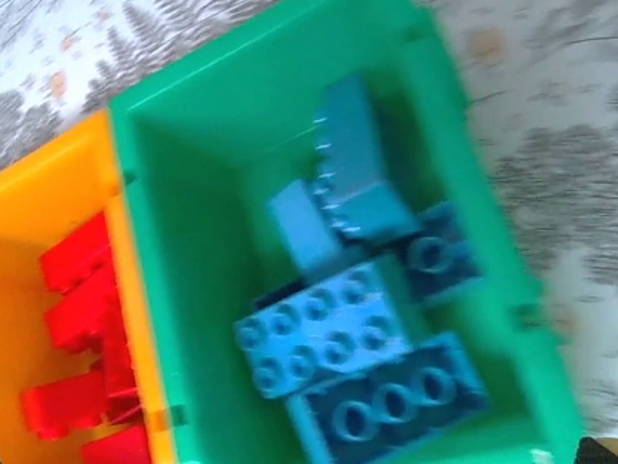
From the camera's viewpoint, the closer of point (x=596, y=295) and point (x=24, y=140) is point (x=596, y=295).
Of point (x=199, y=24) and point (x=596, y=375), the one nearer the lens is point (x=596, y=375).
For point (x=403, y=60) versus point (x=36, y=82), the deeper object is point (x=36, y=82).
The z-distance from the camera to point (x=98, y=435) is two hundred eighty-nine millimetres.
